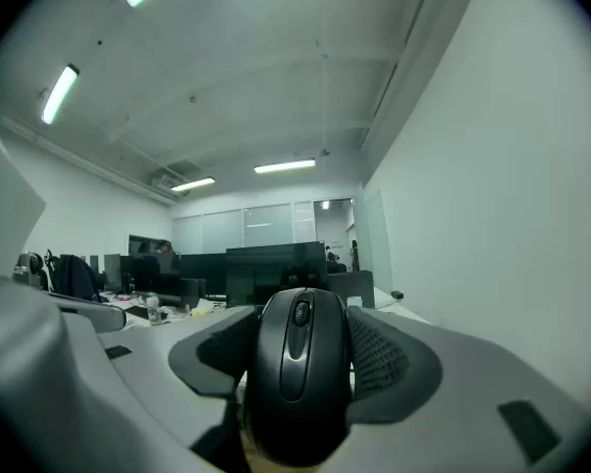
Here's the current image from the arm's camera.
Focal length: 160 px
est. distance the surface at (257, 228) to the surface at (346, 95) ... 372.5 cm
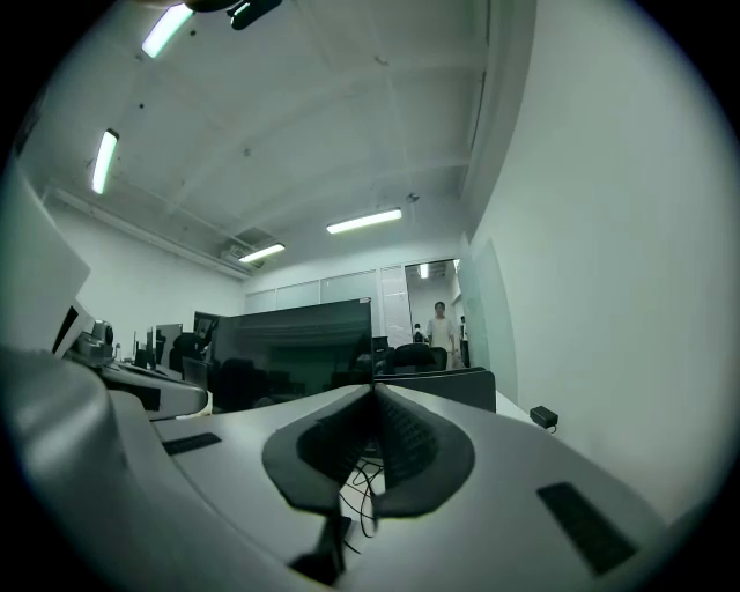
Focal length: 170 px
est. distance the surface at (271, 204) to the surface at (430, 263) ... 364.0 cm
